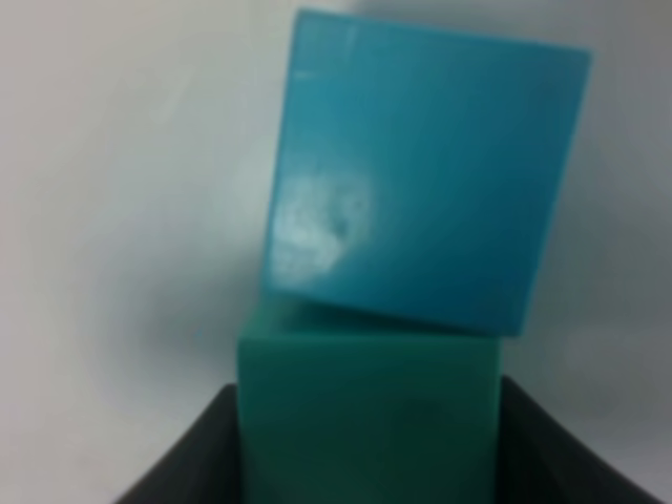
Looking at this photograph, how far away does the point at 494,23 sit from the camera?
4.91 inches

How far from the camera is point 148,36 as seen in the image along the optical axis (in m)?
0.13

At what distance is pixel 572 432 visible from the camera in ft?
0.36

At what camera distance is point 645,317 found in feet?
0.44

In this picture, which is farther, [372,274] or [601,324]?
[601,324]

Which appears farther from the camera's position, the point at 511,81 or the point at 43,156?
the point at 43,156

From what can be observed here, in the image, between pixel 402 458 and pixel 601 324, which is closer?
pixel 402 458

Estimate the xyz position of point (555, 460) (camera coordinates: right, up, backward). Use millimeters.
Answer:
(34, -32, -101)

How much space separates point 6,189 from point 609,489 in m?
0.13

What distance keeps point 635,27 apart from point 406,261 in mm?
66

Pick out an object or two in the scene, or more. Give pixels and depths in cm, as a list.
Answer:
- sky-blue cube (420, 179): 9.6 cm

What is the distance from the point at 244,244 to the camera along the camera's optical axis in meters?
0.14

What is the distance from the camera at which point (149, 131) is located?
0.14 m

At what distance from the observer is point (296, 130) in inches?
3.77

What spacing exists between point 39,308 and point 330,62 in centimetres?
9.6

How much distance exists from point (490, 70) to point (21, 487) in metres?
0.15

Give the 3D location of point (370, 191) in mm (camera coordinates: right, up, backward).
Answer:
(5, 9, -97)

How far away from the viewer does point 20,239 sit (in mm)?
145
